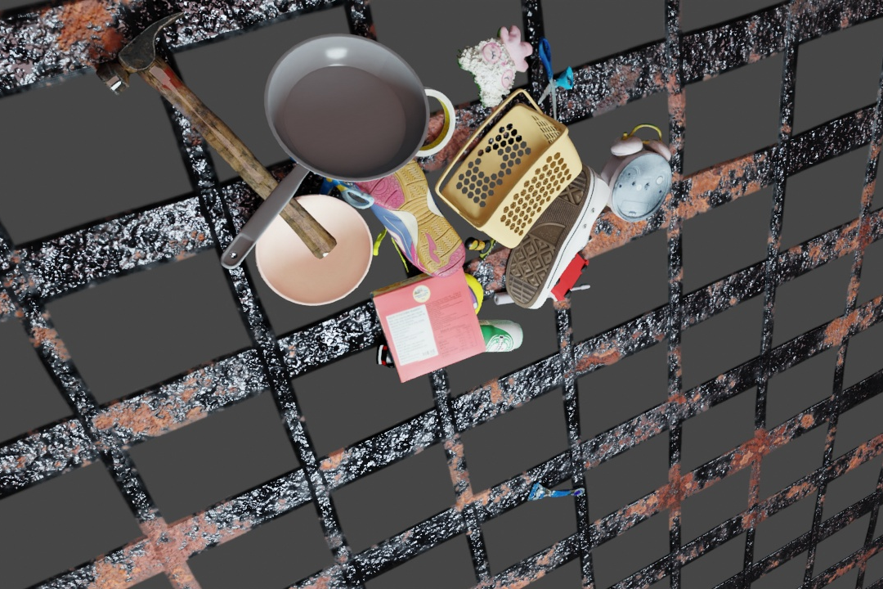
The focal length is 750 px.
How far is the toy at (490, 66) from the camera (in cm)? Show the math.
Edges: (474, 81), (532, 46)
Actual size across the line of sight ≈ 9.4 cm
Size in pixels = √((532 - 474)² + (81 - 46)²) = 68 px
Distance = focal length × actual size / size in pixels = 750 × 9.4 / 68 = 103.7 cm
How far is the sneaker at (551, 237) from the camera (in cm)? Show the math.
Edges: (609, 188), (513, 301)
Actual size across the line of sight ≈ 24.0 cm
Size in pixels = √((609 - 513)² + (301 - 188)²) = 148 px
Distance = focal length × actual size / size in pixels = 750 × 24.0 / 148 = 121.6 cm
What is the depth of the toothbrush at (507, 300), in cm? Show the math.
Edges: (491, 297), (589, 288)
Actual size across the line of sight ≈ 16.8 cm
Size in pixels = √((589 - 491)² + (297 - 288)²) = 98 px
Distance = focal length × actual size / size in pixels = 750 × 16.8 / 98 = 128.6 cm
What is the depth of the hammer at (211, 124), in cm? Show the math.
Edges: (155, 21), (317, 257)
Actual size across the line of sight ≈ 34.5 cm
Size in pixels = √((317 - 155)² + (257 - 21)²) = 286 px
Distance = focal length × actual size / size in pixels = 750 × 34.5 / 286 = 90.5 cm
